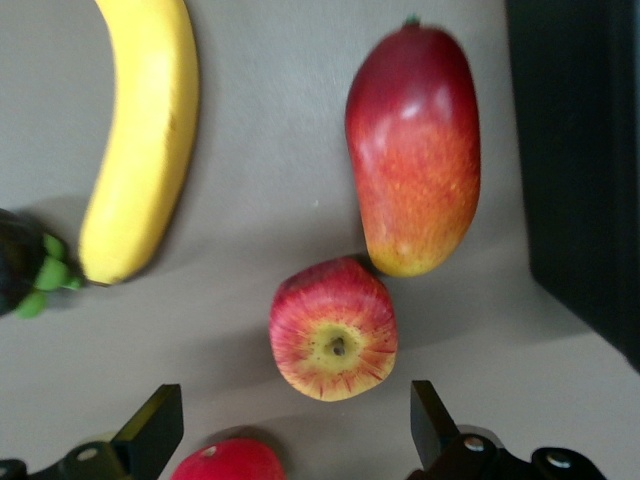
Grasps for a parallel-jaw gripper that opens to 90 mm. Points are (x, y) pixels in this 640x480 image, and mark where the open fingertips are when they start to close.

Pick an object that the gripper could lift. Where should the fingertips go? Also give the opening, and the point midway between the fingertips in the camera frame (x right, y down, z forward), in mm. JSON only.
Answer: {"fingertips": [[256, 322], [409, 317]], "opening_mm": 83, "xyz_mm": [5, 41, 210]}

